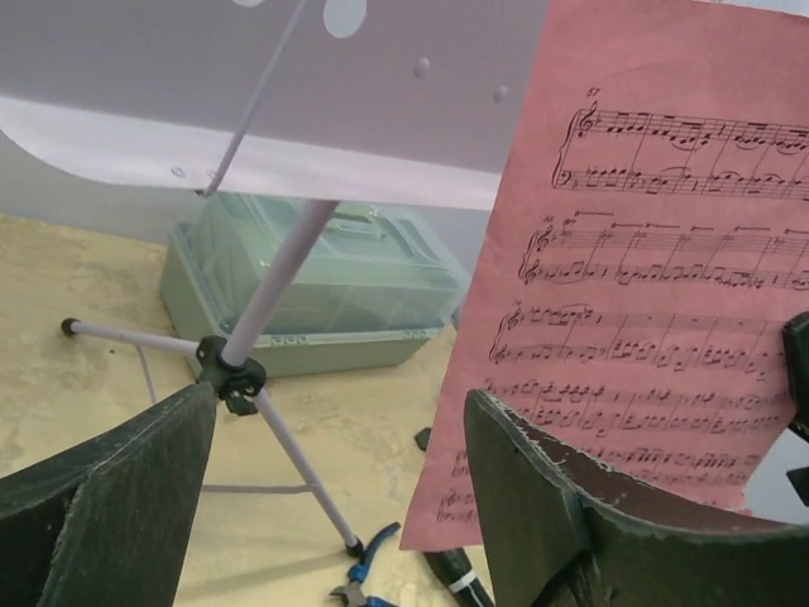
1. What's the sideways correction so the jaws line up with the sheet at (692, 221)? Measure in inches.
right 5.4 in
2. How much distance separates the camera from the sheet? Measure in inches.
8.5 in
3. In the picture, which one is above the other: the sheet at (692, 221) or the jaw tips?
the sheet at (692, 221)
